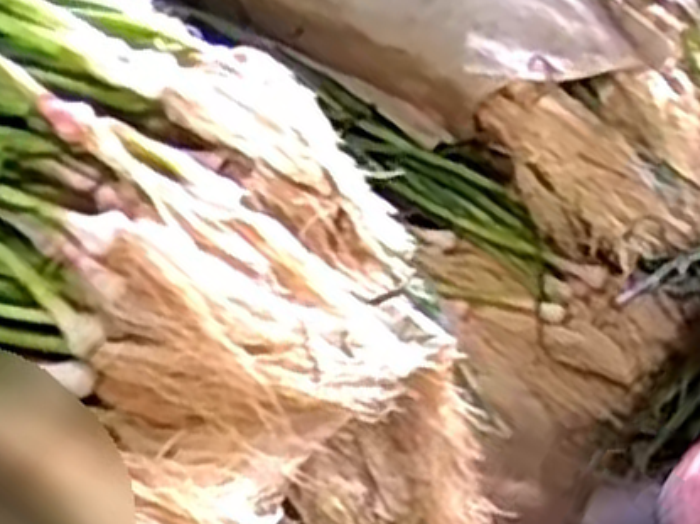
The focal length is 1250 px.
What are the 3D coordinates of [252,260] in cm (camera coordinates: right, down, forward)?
(-4.5, -0.1, 57.4)

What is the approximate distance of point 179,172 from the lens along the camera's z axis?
0.58 m

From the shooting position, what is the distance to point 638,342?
86.7cm

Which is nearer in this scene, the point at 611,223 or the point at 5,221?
the point at 5,221

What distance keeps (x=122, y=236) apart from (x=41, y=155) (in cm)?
6.2

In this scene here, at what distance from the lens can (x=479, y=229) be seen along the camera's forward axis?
0.88 meters

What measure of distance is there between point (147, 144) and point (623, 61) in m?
0.40

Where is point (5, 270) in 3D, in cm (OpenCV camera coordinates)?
(-15.2, 0.4, 56.3)

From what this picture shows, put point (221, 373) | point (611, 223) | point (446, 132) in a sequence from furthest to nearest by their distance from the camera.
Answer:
point (446, 132), point (611, 223), point (221, 373)

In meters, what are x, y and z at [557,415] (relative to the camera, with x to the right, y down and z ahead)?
(0.141, 0.104, 0.841)

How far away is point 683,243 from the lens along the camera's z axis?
0.85 metres

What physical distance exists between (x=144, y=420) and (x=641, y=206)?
1.350 ft

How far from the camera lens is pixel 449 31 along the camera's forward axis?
90.7cm

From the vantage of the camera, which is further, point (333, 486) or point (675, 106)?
point (675, 106)

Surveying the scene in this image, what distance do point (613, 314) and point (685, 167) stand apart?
0.371ft

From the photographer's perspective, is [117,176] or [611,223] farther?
[611,223]

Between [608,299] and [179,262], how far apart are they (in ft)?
1.31

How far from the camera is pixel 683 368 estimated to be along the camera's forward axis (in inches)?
34.57

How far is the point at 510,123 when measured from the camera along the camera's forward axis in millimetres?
837

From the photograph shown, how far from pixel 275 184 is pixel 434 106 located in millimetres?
347

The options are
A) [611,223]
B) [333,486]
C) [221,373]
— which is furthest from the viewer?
[611,223]

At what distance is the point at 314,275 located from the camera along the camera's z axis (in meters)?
0.60

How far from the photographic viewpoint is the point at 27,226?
0.57m
